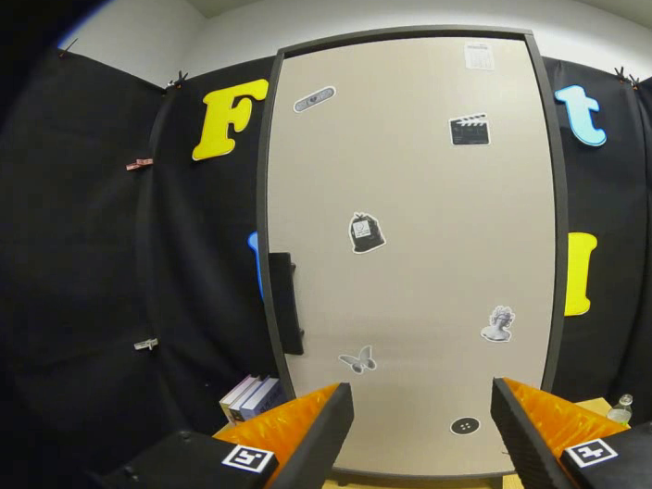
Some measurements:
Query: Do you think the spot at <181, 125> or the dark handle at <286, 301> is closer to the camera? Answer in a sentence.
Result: Of the spot at <181, 125> and the dark handle at <286, 301>, the lower depth value goes to the dark handle at <286, 301>.
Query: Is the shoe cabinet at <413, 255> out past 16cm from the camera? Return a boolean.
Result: true
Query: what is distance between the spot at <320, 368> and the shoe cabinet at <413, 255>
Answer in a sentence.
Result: The spot at <320, 368> and the shoe cabinet at <413, 255> sit about 22.7cm from each other.
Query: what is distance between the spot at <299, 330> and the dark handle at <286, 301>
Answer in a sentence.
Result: In the real scene, the spot at <299, 330> and the dark handle at <286, 301> are separated by 4.8cm, point to point.
